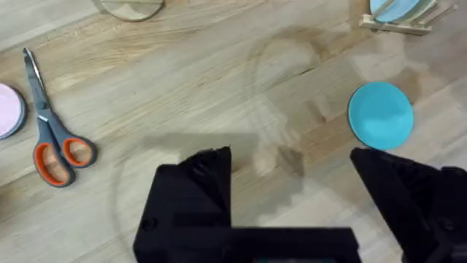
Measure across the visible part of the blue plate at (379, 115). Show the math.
True span ≈ 11.6 cm
Opposite edges: (347, 116), (413, 116)
Span in the image = 413 − 347 = 66 px
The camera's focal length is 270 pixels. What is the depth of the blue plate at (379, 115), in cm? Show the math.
Distance = focal length × true span ÷ span in the image = 270 × 11.6 ÷ 66 = 47.5 cm
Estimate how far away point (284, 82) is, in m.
0.437
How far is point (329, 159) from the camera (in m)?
0.431
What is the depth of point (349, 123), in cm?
43.9
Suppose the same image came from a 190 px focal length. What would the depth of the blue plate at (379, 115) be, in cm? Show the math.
Distance = focal length × true span ÷ span in the image = 190 × 11.6 ÷ 66 = 33.4 cm
